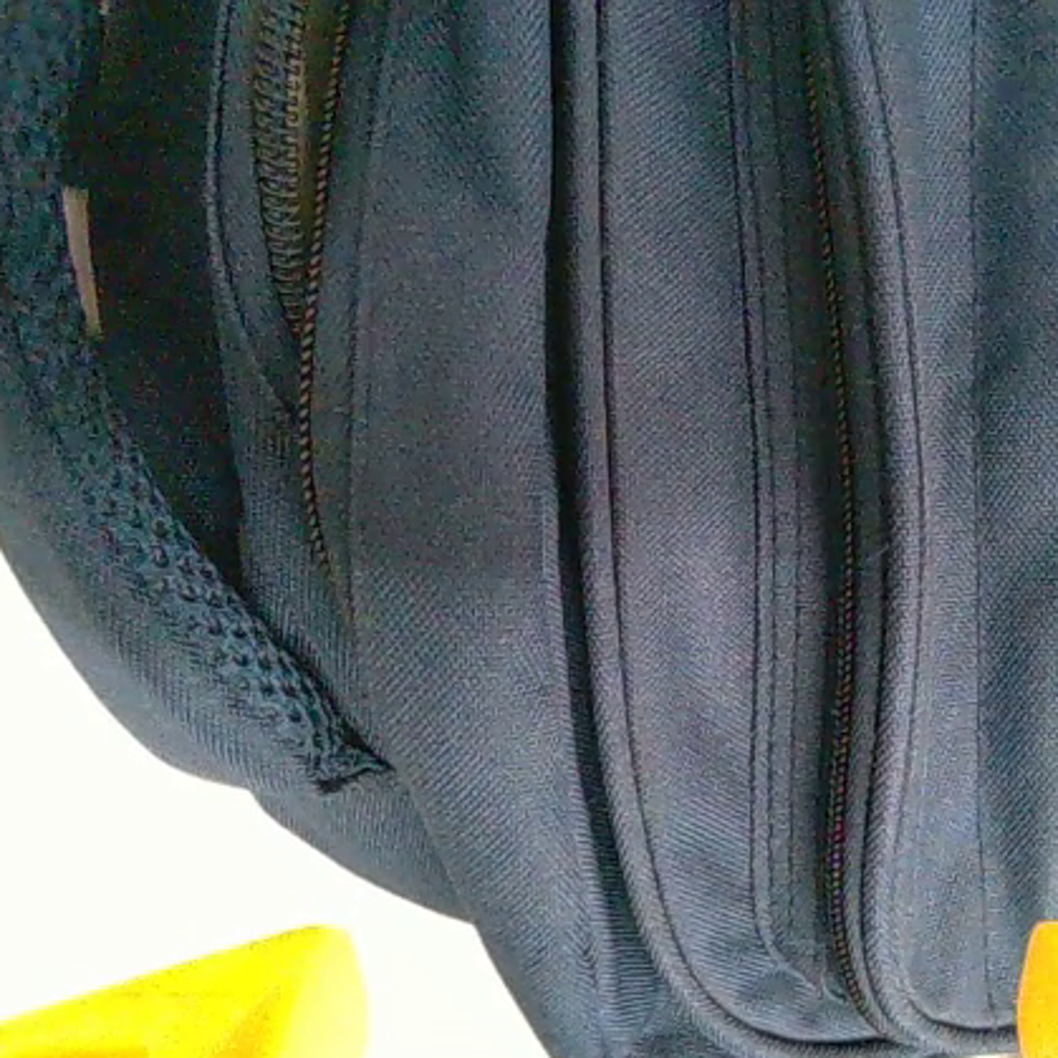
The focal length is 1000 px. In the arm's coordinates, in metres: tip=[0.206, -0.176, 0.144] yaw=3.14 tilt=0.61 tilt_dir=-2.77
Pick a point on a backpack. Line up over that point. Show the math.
Backpack: at (789, 503)
Where the gripper would land: (505, 793)
Error right in the picture ≈ 0.046 m
Error up in the picture ≈ 0.034 m
Picture right, in the arm's axes = (cos(yaw), sin(yaw)) = (cos(3.14), sin(3.14)) = (-1.000, 0.002)
Picture up, in the arm's axes = (-sin(yaw), cos(yaw)) = (-0.002, -1.000)
Move = error right * picture right + error up * picture up = 0.046 * (-1.000, 0.002) + 0.034 * (-0.002, -1.000) = (-0.046, -0.034) m
Goal = tip + move = (0.206, -0.176) + (-0.046, -0.034) = (0.160, -0.210) m
Distance to move = sqrt((-0.046)^2 + (-0.034)^2) = 0.057 m
Lined up to begin with (within 0.02 m)? 0.057 >= 0.02, so no
